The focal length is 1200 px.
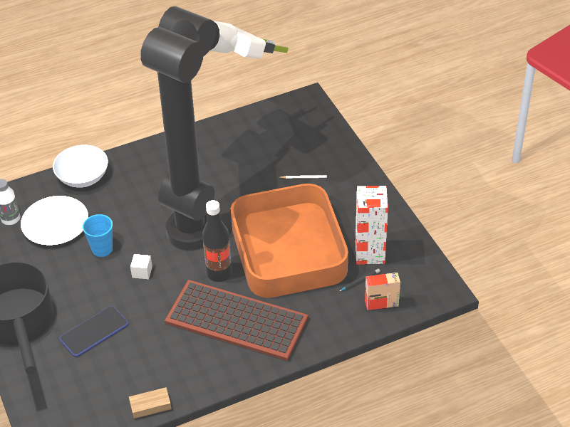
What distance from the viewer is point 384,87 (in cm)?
435.7

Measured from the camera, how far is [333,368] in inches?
138.24

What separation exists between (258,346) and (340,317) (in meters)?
0.205

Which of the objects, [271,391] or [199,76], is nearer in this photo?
[271,391]

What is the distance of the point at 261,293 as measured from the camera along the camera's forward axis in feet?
9.116

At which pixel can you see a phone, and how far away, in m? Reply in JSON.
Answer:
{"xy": [93, 331], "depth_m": 2.721}

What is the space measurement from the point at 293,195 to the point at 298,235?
0.352 ft

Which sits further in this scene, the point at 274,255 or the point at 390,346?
the point at 390,346

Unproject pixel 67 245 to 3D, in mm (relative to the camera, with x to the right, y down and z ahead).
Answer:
(-528, 77, 2913)

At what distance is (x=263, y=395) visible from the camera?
3454 millimetres

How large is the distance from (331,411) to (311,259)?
0.717 metres

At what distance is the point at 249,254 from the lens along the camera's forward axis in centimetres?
287.5

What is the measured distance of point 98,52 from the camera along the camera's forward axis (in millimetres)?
4532

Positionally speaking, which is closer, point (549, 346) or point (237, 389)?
point (237, 389)

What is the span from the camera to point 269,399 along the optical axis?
3.444 meters

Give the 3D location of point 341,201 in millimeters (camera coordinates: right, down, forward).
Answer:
(141, -31, 2992)

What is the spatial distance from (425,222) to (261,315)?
1.292m

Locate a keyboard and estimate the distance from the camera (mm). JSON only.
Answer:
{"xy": [237, 319], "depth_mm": 2723}

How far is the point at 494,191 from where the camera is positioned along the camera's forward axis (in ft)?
13.075
